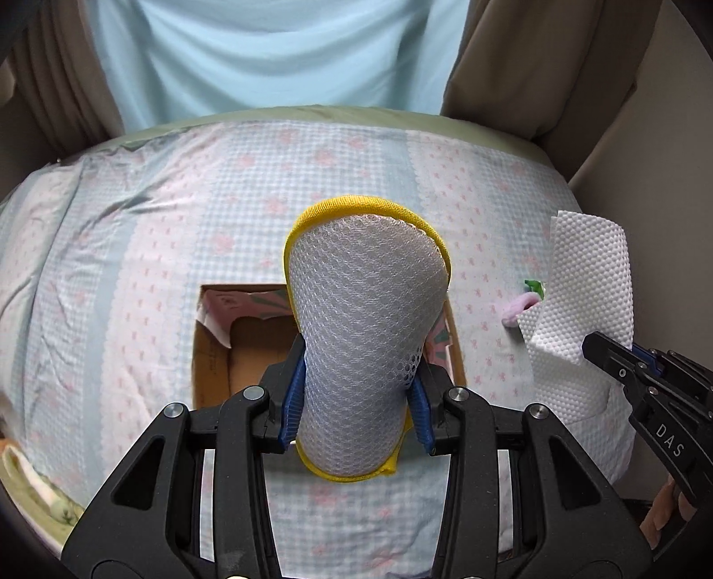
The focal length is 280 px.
- Which is at a greater distance from the camera, the point at (x=267, y=465) or the point at (x=475, y=114)?
[1] the point at (x=267, y=465) [2] the point at (x=475, y=114)
- [2] the point at (x=475, y=114)
- Which is at a greater distance from the camera, the point at (x=145, y=330) or the point at (x=187, y=134)?
[1] the point at (x=145, y=330) [2] the point at (x=187, y=134)
- [2] the point at (x=187, y=134)
- Which is at a greater distance from the camera, the point at (x=327, y=288) or the point at (x=441, y=94)?
[1] the point at (x=327, y=288) [2] the point at (x=441, y=94)
- [2] the point at (x=441, y=94)
- So is the point at (x=160, y=194) further from the camera than 20 cm, would you say?
[1] No [2] Yes
- [2] Yes
